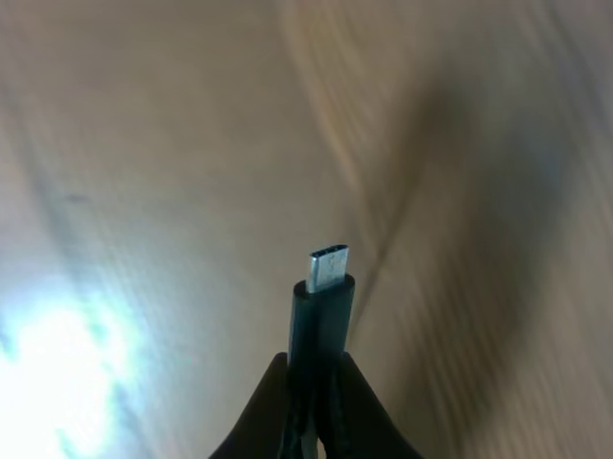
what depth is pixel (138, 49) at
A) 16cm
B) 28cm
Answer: B
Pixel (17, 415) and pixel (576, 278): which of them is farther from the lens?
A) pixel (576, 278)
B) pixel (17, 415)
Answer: A
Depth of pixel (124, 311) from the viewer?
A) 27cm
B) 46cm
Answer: A
